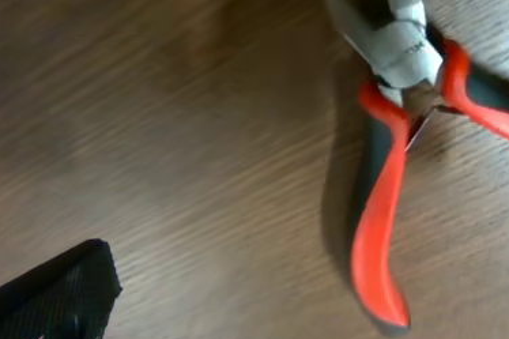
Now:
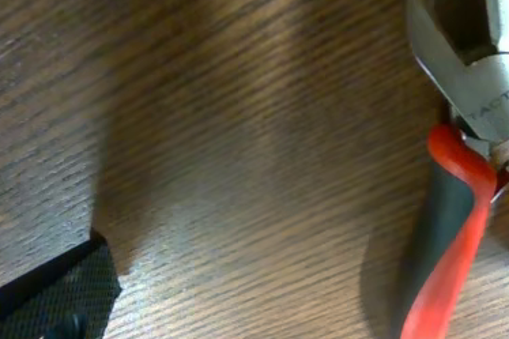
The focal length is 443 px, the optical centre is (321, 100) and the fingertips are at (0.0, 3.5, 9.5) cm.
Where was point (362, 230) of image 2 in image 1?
[318, 173]
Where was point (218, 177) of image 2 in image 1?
[201, 133]
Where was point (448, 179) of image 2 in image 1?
[372, 121]
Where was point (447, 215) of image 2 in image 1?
[376, 153]
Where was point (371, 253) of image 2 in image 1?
[327, 193]
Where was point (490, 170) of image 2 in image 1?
[403, 112]
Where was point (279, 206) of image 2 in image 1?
[248, 155]
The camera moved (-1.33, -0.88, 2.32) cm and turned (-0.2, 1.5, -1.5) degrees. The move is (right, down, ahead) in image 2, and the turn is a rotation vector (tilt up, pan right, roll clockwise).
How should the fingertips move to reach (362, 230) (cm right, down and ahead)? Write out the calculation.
Same point in image 1: (318, 173)
Lens distortion: small
With the camera's turn undone = (318, 173) rotated by (0.2, -1.5, 1.5) degrees = (305, 171)
Disparity in y = 171 − 230 = -59 px
Pixels from centre = 171 − 100 = 71 px
Depth = (focal length × move down − pixels from centre × move ahead) ÷ disparity = (443 × (-0.88) − 71 × 2.32) ÷ (-59) = (-389.84 − 164.72) ÷ (-59) = -554.56 ÷ (-59) = 9.4 cm
Right of the camera = (x − centre x) × depth ÷ focal length = (362 − 321) × 9.4 ÷ 443 = 0.9 cm
Down from the camera = (y − centre y) × depth ÷ focal length = (230 − 100) × 9.4 ÷ 443 = 2.8 cm
Offset = (right, down, depth) − fingertips = (0.9, 2.8, 9.4) − (0.0, 3.5, 9.5) = (0.9, -0.7, -0.1) cm
Would the fingertips close on that exact spot? yes
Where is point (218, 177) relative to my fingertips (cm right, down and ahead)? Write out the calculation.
Same point in image 1: (201, 133)
Lens distortion: small
With the camera's turn undone = (201, 133) rotated by (0.2, -1.5, 1.5) degrees = (188, 128)
Disparity in y = 128 − 177 = -49 px
Pixels from centre = 128 − 100 = 28 px
Depth = (focal length × move down − pixels from centre × move ahead) ÷ disparity = (443 × (-0.88) − 28 × 2.32) ÷ (-49) = (-389.84 − 64.96) ÷ (-49) = -454.8 ÷ (-49) = 9.3 cm
Right of the camera = (x − centre x) × depth ÷ focal length = (218 − 321) × 9.3 ÷ 443 = -2.2 cm
Down from the camera = (y − centre y) × depth ÷ focal length = (177 − 100) × 9.3 ÷ 443 = 1.6 cm
Offset = (right, down, depth) − fingertips = (-2.2, 1.6, 9.3) − (0.0, 3.5, 9.5) = (-2.2, -1.9, -0.2) cm
Would the fingertips close on that exact spot? maybe
